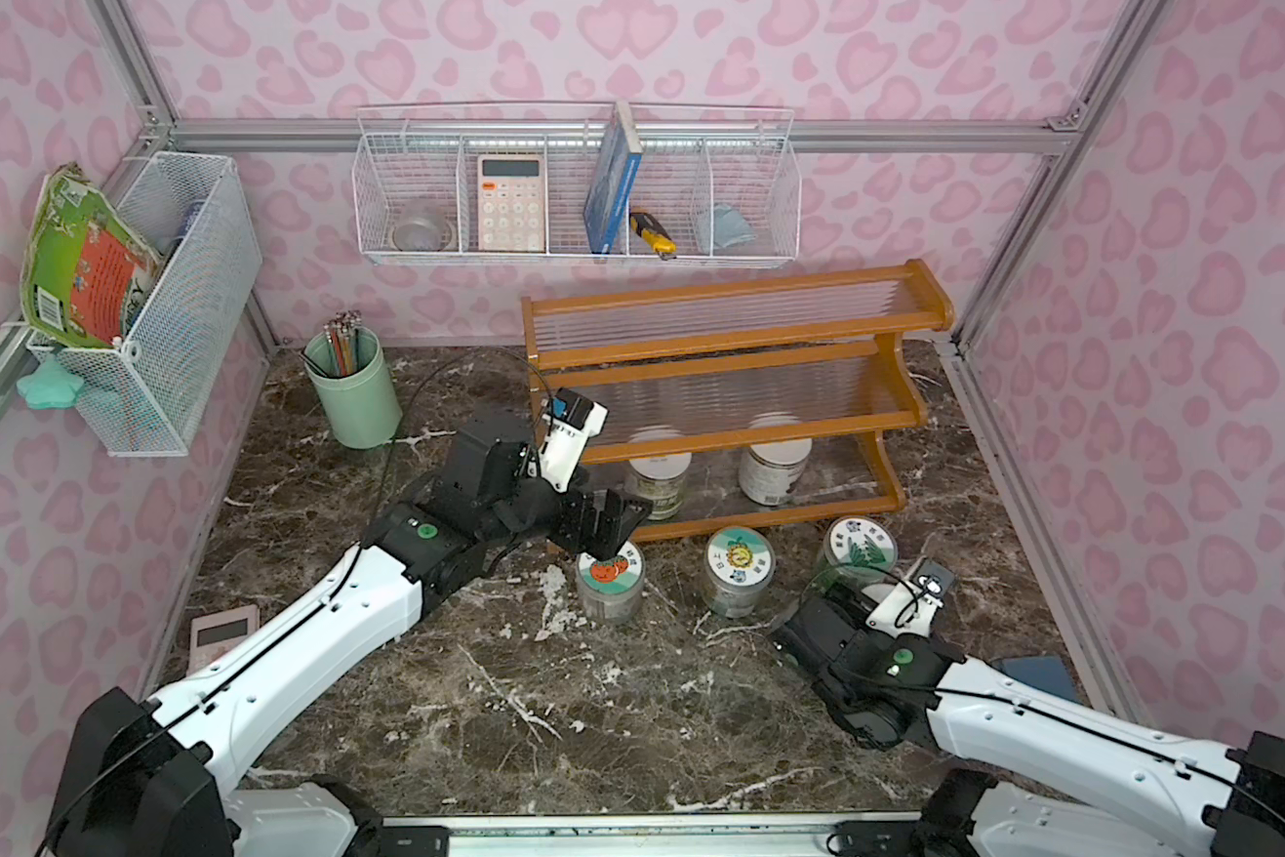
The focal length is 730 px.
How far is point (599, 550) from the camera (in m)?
0.686
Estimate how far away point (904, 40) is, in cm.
90.4
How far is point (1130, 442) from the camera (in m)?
0.923
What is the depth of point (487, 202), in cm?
96.2
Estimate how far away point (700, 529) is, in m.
0.981
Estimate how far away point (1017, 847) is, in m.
0.594
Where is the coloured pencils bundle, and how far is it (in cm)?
(342, 328), 100.8 cm
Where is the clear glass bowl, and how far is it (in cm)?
(419, 233), 97.2 cm
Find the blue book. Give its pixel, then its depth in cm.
(618, 168), 87.3 cm
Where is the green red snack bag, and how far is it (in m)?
(87, 275), 0.751 m
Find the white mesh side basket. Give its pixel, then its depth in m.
(144, 392), 0.738 m
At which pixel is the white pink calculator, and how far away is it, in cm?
(513, 214), 96.1 cm
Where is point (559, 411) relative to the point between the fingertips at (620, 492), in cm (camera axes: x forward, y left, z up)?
-9.5, 6.1, 8.7
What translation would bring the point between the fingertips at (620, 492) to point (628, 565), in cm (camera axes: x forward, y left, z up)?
10.1, -1.6, -10.0
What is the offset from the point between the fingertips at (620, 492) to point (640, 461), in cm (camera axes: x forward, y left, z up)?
15.7, -3.5, 2.0
